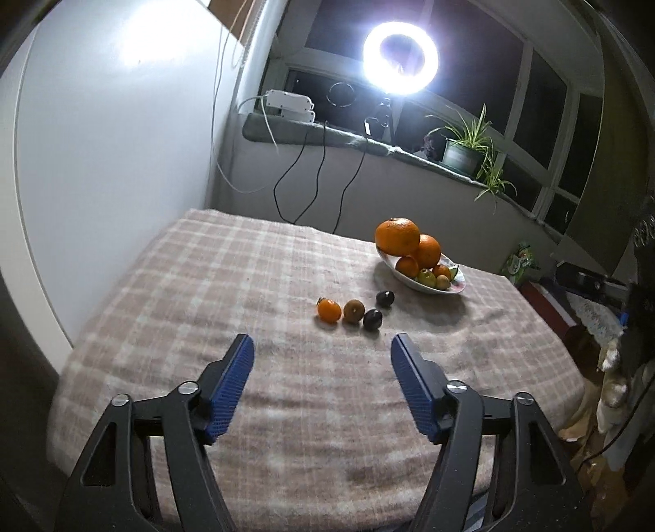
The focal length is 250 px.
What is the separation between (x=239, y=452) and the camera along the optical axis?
142 millimetres

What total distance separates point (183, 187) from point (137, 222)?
174mm

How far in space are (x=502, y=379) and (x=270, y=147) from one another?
725mm

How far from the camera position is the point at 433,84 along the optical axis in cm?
113.6

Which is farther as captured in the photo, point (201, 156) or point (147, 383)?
point (201, 156)

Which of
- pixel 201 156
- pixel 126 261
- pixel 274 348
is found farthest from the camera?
pixel 201 156

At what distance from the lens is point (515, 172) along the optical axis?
1.44 m

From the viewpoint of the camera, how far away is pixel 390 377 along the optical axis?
236 millimetres

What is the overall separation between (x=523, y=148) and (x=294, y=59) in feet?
5.71

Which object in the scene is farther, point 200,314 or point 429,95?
point 429,95

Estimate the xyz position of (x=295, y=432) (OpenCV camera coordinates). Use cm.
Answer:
(-2.2, 12.5, 16.7)

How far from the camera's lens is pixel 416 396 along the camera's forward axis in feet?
0.27

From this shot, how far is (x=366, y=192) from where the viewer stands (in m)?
0.73

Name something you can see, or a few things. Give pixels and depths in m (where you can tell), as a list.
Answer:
- ring light [400, 53]
- small orange fruit [328, 310]: 0.285 m
- brown fruit [353, 310]: 0.289 m
- white flowered plate [455, 287]
- checked cloth [246, 287]: 0.298 m

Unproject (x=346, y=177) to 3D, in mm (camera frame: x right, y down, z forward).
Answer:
(67, -272, 691)

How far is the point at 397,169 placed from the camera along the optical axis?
2.276 feet

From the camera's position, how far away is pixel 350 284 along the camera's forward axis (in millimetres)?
365

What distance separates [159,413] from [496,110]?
2087 millimetres
